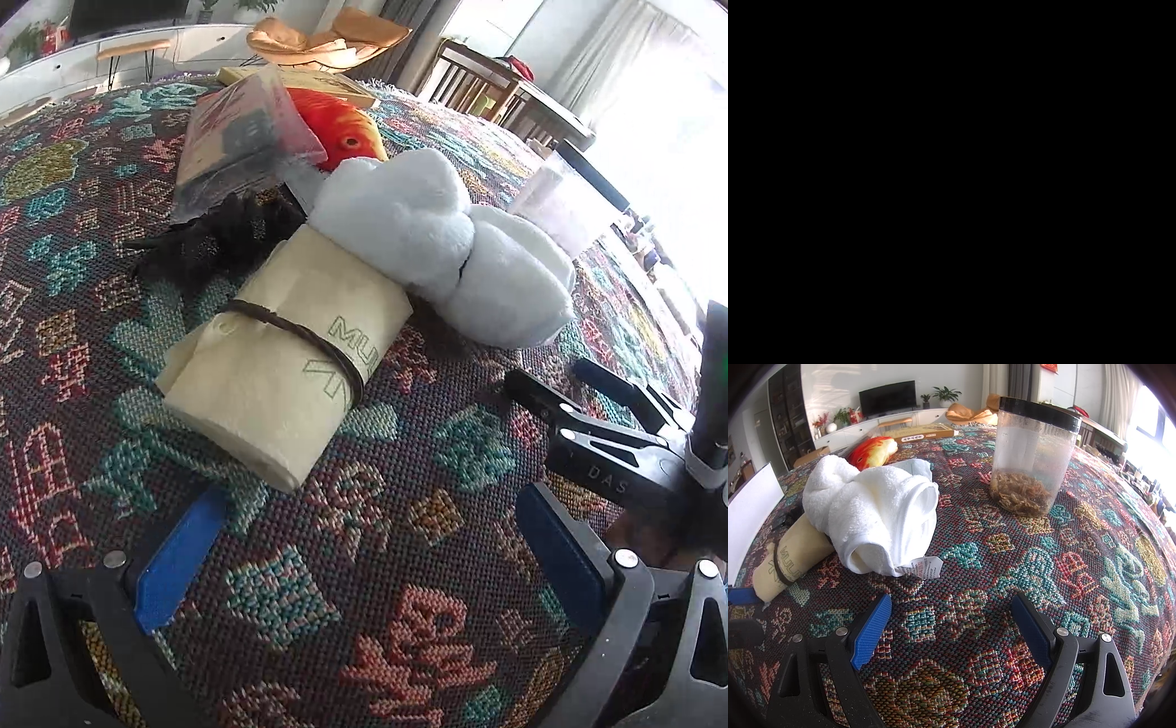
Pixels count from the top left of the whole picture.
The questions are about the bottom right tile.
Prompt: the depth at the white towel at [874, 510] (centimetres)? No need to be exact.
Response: 9 centimetres

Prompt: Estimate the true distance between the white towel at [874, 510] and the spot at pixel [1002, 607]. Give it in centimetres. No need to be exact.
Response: 10 centimetres

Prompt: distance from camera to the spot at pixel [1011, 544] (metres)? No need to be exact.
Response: 0.15 metres

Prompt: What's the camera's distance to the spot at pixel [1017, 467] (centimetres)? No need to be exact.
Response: 14 centimetres

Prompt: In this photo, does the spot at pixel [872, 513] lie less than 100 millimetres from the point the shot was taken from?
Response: Yes

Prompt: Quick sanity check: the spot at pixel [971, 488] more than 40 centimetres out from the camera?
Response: No

